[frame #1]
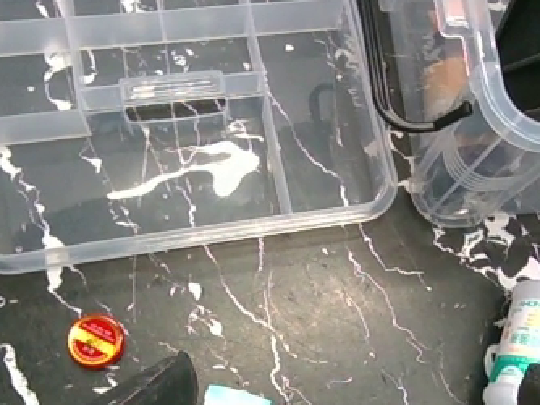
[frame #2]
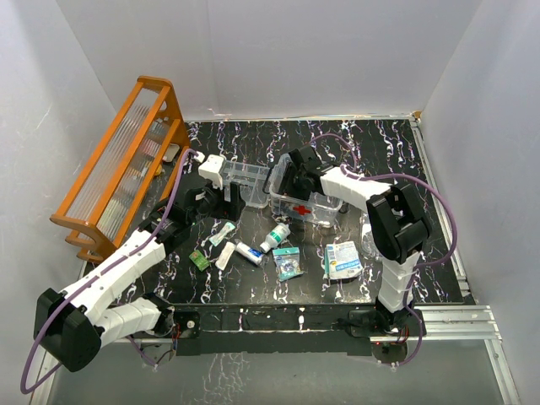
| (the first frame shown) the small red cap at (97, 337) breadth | 27 mm |
